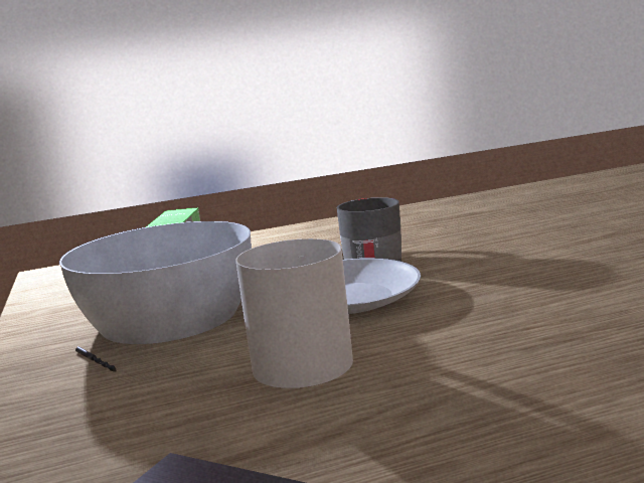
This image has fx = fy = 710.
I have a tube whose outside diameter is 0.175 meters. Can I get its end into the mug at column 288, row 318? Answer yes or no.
no

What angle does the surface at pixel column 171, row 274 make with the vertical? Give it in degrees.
3

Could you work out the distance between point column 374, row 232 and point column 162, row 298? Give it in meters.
0.264

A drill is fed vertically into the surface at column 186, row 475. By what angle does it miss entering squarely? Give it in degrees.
0

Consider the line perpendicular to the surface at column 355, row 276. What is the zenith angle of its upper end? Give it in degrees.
26

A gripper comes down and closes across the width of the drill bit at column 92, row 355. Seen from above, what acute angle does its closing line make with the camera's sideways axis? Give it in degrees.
41

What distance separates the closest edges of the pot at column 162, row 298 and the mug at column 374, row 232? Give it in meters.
0.117

